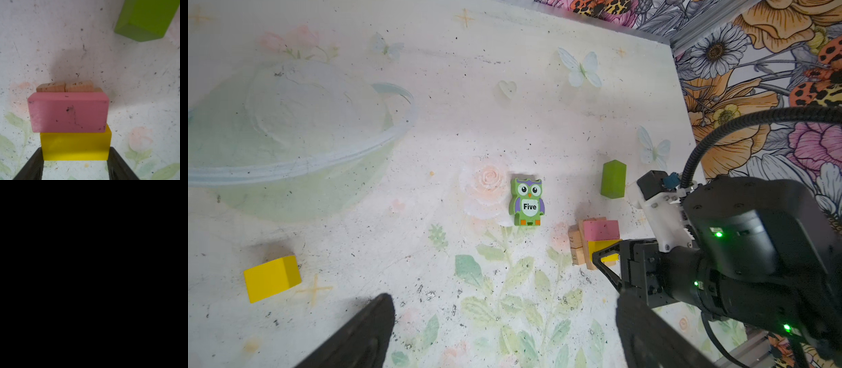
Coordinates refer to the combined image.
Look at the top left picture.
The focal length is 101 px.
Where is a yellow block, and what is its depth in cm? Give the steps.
Pixel: (75, 148)
Edge pixels: (42, 150), (110, 142)
Size in pixels = √((110 − 42)² + (150 − 142)²) = 68 px
Physical size ≈ 5.9 cm
Depth = focal length × physical size ÷ size in pixels = 101 × 5.9 ÷ 68 = 8.8 cm
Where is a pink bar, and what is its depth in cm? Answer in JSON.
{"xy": [68, 113], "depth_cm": 7.7}
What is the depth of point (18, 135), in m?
0.139
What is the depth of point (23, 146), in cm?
14.5
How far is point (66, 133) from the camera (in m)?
0.083
